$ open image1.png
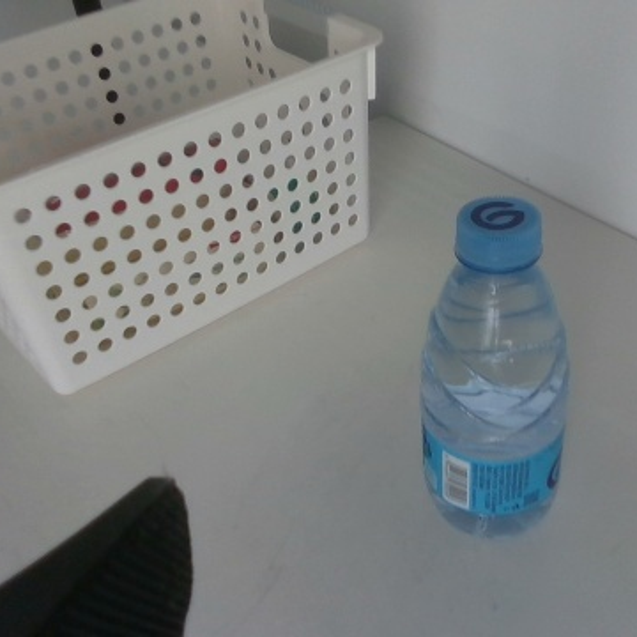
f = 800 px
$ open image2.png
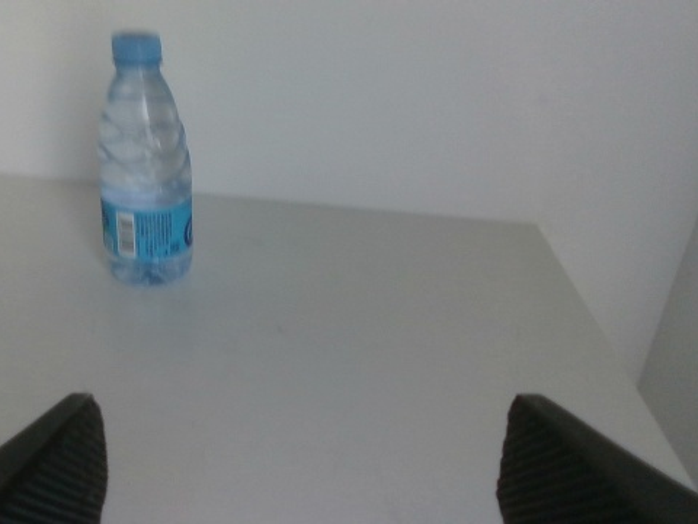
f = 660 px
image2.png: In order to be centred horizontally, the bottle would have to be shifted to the right.
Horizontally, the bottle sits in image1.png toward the right.
